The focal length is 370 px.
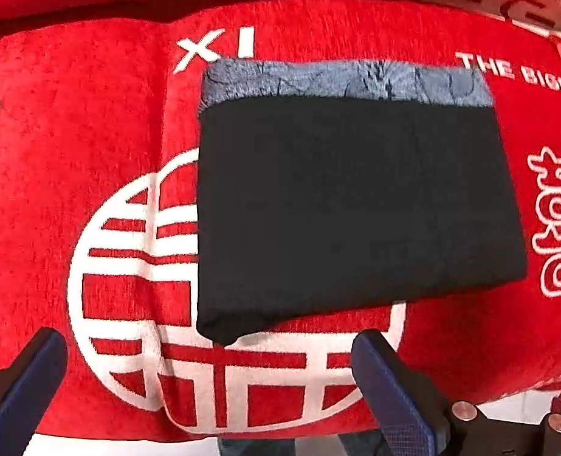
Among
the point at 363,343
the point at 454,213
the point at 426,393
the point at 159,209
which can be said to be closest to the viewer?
the point at 426,393

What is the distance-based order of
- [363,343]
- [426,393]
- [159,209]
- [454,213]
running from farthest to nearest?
[159,209] > [454,213] > [363,343] > [426,393]

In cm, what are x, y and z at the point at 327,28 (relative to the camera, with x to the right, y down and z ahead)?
(6.6, -23.6, 40.5)

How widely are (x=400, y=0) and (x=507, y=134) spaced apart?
230 mm

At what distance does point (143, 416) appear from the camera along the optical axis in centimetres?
31.9

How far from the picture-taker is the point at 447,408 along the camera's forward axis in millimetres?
78

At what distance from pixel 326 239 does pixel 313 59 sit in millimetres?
229

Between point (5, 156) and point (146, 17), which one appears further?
point (146, 17)

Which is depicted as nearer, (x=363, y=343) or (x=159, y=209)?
(x=363, y=343)

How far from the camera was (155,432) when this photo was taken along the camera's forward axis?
0.331 meters

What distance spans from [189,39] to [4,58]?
0.256 meters

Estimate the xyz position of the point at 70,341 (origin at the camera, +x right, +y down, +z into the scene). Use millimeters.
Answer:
(-190, 107, 295)

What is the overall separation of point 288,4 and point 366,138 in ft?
0.845

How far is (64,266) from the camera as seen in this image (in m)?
0.307

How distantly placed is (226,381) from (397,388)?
25.9cm

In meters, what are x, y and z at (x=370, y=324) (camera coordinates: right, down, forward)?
(0.082, 0.085, 0.319)

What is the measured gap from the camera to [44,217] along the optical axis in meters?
0.313

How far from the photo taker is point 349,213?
0.882ft

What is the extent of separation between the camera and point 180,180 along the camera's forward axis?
1.177 ft

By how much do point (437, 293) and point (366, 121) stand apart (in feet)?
0.474

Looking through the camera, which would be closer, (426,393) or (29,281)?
(426,393)

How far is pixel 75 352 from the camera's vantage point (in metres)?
0.295

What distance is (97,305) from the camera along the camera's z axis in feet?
1.009
